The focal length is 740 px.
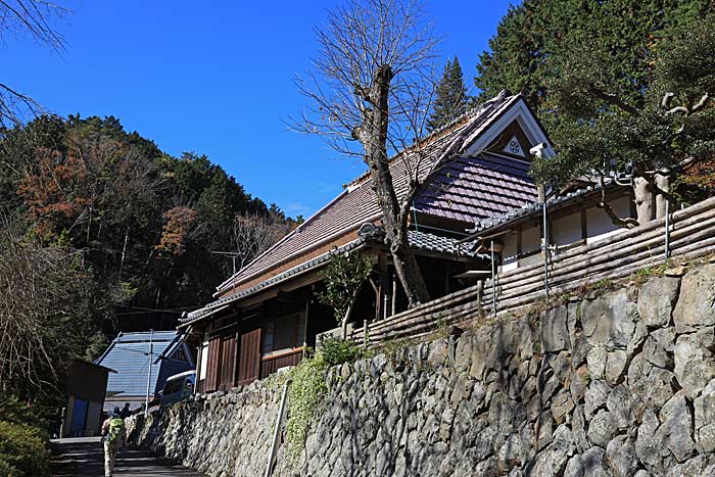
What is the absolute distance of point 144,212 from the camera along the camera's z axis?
4534 centimetres

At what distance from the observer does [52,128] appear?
6820mm

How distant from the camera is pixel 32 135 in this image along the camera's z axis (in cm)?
666

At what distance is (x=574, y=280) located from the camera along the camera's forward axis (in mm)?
9422

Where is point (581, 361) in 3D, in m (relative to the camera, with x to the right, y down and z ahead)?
(2.48, 1.36, 8.20)

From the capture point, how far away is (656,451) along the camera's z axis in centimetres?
682

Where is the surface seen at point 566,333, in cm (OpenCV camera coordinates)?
(241, 110, 855)

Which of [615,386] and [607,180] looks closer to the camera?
[615,386]

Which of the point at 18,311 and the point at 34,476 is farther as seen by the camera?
the point at 34,476

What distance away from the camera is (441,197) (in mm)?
19703

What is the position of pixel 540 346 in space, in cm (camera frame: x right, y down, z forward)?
(221, 131, 894)

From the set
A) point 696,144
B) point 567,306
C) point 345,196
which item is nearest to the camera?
point 567,306

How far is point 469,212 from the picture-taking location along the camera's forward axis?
19812 mm

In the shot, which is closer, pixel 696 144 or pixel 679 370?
pixel 679 370

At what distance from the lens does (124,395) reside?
44.5 metres

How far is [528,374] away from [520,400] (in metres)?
0.34

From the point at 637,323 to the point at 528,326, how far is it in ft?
6.11

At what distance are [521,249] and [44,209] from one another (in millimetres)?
26918

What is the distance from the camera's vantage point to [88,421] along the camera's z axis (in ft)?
139

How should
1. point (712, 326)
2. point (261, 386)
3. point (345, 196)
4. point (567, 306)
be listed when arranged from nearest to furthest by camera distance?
1. point (712, 326)
2. point (567, 306)
3. point (261, 386)
4. point (345, 196)

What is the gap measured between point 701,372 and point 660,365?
1.68 ft

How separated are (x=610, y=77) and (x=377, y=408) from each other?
23.0 feet

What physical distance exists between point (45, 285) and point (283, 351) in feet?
29.3
